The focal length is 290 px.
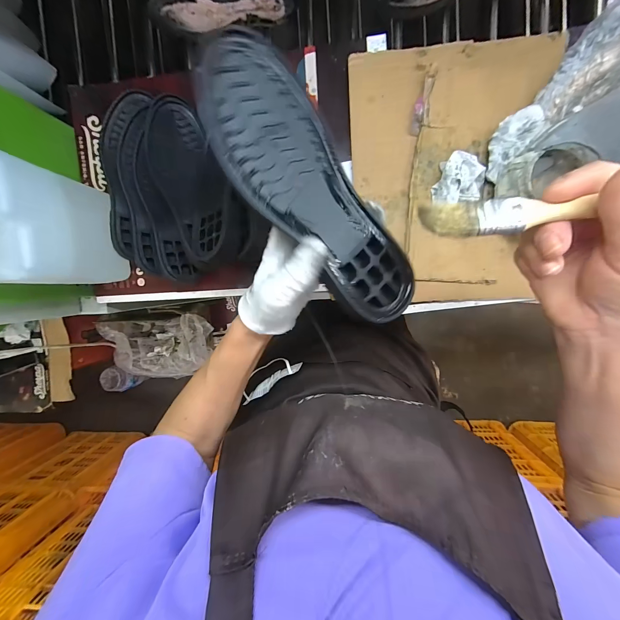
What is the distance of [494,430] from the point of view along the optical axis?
43.63 inches

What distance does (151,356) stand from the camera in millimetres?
1077

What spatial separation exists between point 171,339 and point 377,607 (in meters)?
1.125

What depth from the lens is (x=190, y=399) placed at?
300 millimetres

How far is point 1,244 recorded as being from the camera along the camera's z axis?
0.285m

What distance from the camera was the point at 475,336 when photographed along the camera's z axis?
1.110 meters

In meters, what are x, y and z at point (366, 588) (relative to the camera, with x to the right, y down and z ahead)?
(0.030, 0.148, 0.152)

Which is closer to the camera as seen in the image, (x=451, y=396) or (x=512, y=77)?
(x=512, y=77)

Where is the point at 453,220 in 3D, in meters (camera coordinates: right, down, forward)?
(0.086, -0.053, 0.170)

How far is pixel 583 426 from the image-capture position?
25.0cm

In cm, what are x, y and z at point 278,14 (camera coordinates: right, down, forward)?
(-4.4, -41.5, 40.2)

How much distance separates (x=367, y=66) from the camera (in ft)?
1.191

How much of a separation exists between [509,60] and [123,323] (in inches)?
50.17

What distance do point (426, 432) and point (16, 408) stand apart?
1336 mm

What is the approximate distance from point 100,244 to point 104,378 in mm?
965

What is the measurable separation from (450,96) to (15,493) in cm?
168.7

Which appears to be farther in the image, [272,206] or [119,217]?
[119,217]

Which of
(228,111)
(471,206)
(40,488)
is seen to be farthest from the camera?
(40,488)

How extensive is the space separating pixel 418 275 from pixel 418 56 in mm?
273

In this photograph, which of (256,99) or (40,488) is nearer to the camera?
(256,99)

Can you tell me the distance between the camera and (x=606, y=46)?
0.319 metres

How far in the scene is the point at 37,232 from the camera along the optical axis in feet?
1.013

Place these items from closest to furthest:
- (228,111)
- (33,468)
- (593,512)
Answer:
(228,111) < (593,512) < (33,468)
